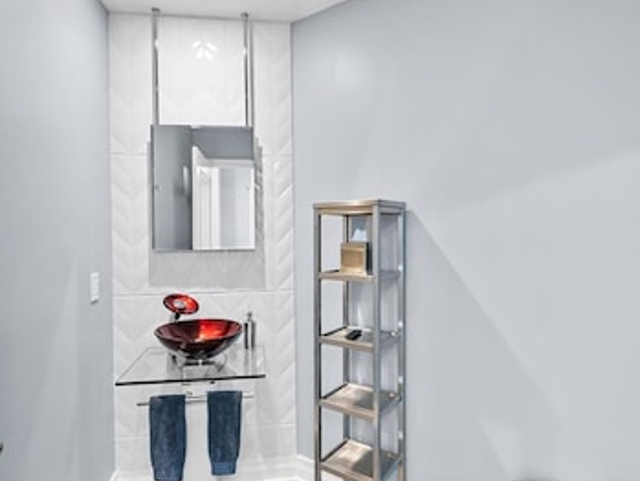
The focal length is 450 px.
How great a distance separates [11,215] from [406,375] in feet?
5.18

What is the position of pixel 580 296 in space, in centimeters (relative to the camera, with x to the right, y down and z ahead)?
(87, 19, 154)

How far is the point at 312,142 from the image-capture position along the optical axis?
2.25m

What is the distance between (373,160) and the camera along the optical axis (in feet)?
6.73

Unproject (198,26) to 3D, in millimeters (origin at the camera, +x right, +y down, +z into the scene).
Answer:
(-610, -1072, 2241)

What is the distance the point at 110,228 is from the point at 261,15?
1285mm

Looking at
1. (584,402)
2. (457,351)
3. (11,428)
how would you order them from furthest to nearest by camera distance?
1. (457,351)
2. (584,402)
3. (11,428)

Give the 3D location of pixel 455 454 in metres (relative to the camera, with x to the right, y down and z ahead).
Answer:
(0.54, 0.86, 1.83)

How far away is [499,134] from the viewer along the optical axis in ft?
5.60

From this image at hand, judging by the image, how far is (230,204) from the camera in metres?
2.27

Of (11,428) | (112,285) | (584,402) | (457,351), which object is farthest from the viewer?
(112,285)

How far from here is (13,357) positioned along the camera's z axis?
1287mm

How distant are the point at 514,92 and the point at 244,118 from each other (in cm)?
127

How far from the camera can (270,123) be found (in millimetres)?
2319

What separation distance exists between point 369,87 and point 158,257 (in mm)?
1313

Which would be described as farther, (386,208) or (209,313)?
(209,313)

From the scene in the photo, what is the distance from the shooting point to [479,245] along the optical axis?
5.76 feet

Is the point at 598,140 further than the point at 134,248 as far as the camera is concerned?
No

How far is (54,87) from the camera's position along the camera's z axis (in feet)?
5.11

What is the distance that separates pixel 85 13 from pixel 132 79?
379 millimetres

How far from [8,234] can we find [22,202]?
129mm

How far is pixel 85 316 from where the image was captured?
1847mm

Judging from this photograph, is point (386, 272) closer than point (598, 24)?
No
